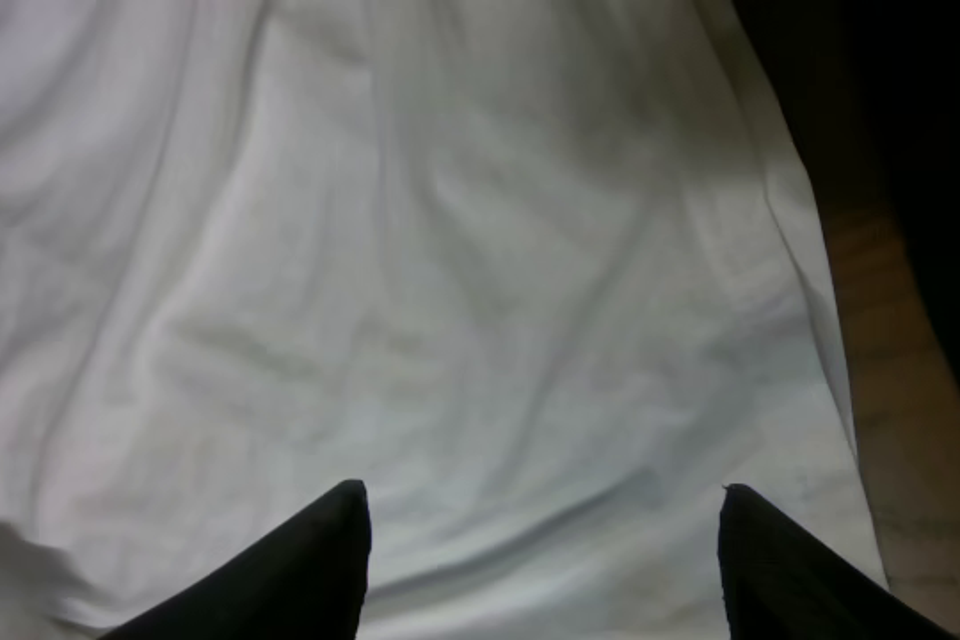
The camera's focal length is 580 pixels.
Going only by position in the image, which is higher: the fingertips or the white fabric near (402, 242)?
The white fabric near (402, 242).
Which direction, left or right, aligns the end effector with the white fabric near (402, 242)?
Left.
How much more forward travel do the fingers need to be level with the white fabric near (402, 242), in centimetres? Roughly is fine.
12 centimetres.
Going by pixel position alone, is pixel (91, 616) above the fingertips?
No.
